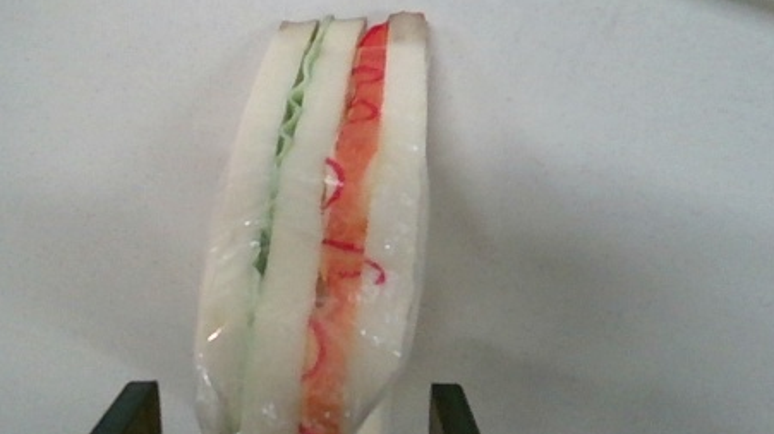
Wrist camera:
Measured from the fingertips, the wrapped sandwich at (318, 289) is 0.037 m away.
